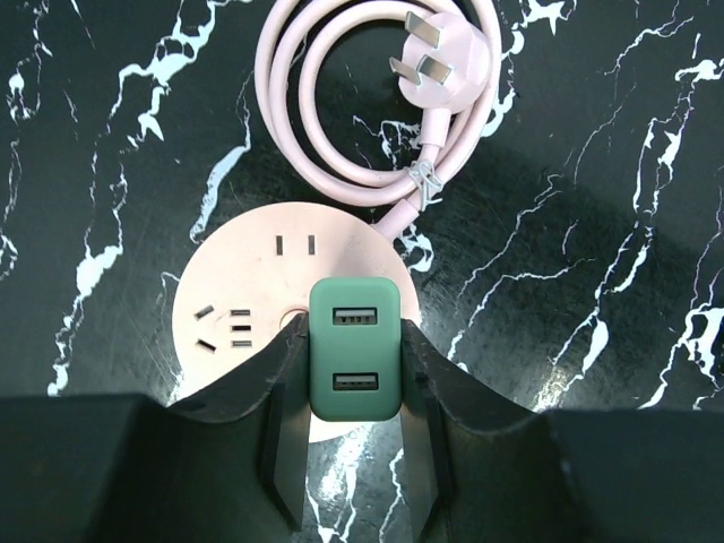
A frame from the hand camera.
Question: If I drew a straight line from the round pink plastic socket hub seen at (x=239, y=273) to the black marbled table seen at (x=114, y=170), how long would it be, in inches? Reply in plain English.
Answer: In the real scene, the round pink plastic socket hub seen at (x=239, y=273) and the black marbled table seen at (x=114, y=170) are separated by 3.3 inches, point to point.

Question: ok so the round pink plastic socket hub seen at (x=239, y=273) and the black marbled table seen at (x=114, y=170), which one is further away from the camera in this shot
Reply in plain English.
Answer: Of the two, the round pink plastic socket hub seen at (x=239, y=273) and the black marbled table seen at (x=114, y=170), the farther is the black marbled table.

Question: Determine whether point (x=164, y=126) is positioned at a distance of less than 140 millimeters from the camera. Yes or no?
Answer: No

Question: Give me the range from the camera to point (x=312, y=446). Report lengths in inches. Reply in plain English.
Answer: Point (x=312, y=446) appears at a camera distance of 8.5 inches.

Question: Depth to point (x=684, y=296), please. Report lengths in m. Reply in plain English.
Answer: The z-distance from the camera to point (x=684, y=296) is 0.219 meters.

